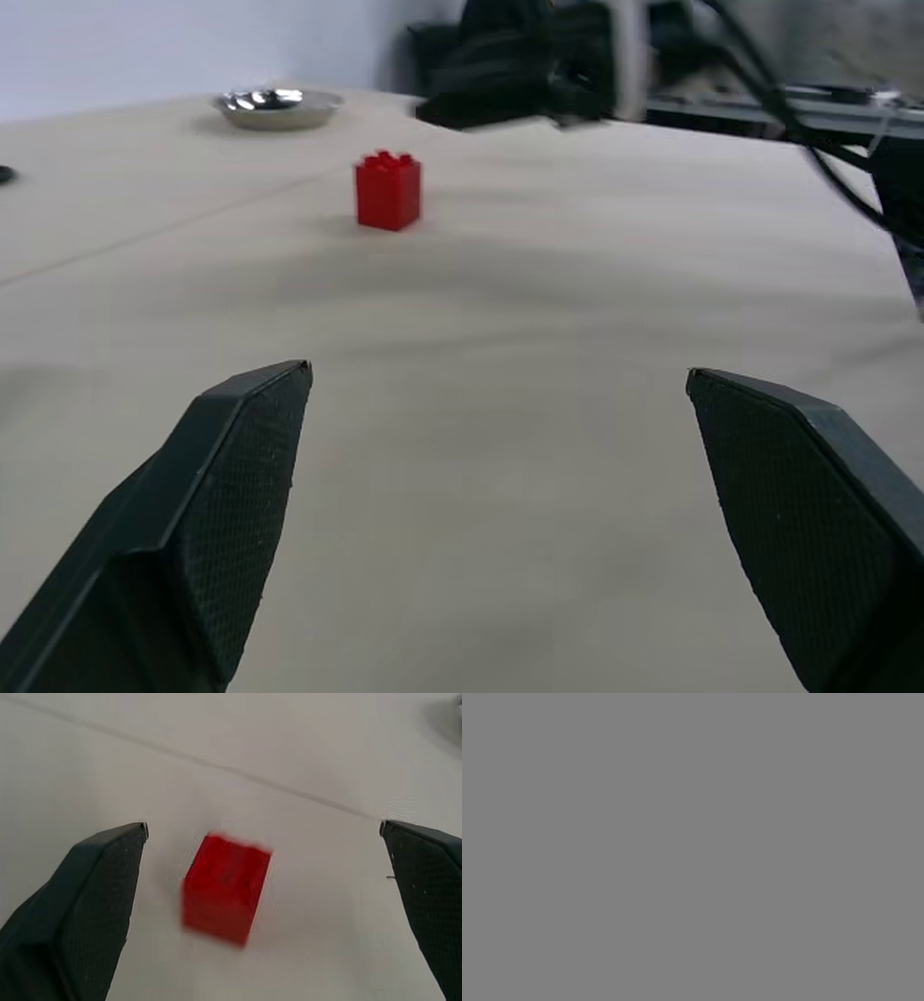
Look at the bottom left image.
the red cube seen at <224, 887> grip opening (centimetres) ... 3.2
